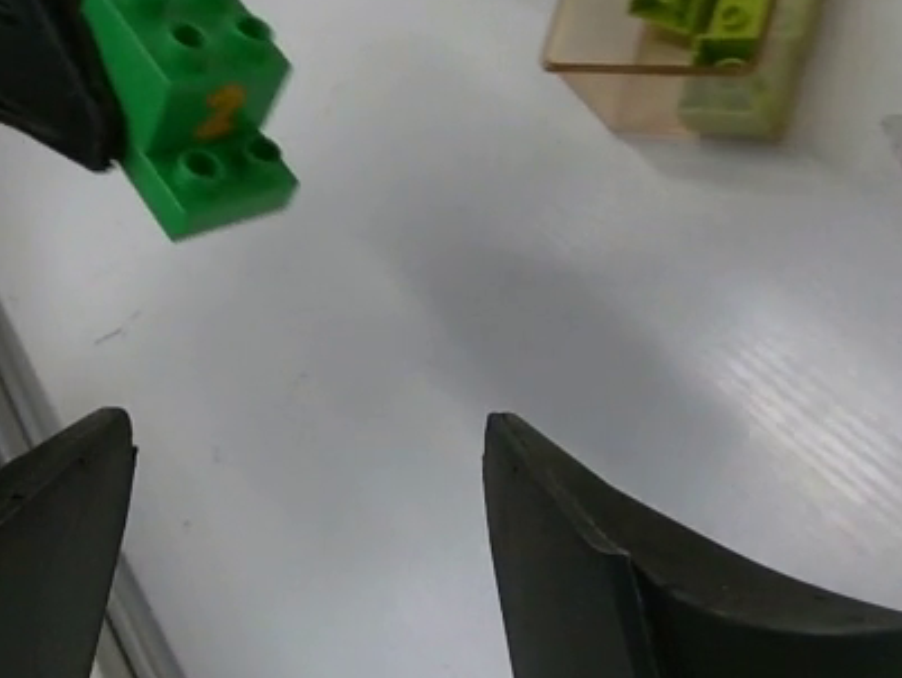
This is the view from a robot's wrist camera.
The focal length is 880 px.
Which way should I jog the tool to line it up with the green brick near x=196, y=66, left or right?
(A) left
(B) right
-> A
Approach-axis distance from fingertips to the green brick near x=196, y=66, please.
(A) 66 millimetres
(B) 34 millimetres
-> A
